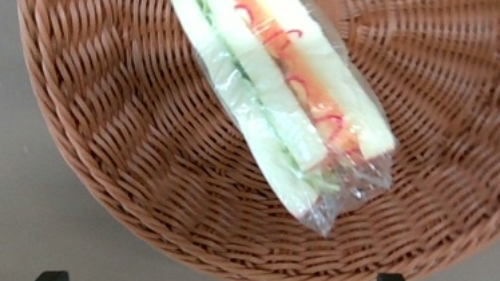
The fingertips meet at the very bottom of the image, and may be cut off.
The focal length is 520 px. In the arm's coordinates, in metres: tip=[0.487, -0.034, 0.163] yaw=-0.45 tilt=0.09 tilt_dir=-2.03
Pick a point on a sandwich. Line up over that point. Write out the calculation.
Sandwich: pixel (276, 82)
Where the gripper would land: (243, 142)
Gap right in the image ≈ 0.017 m
Gap up in the image ≈ 0.053 m
Image right, in the arm's axes = (cos(yaw), sin(yaw)) = (cos(-0.45), sin(-0.45)) = (0.900, -0.435)
Image up, in the arm's axes = (-sin(yaw), cos(yaw)) = (0.435, 0.900)
Move = gap right × image right + gap up × image up = 0.017 × (0.900, -0.435) + 0.053 × (0.435, 0.900) = (0.038, 0.040) m
Goal = tip + move = (0.487, -0.034) + (0.038, 0.040) = (0.525, 0.006) m
Length of the move = √(0.038² + 0.040²) = 0.055 m
Already lined up (within 0.02 m)? 0.055 ≥ 0.02, so no
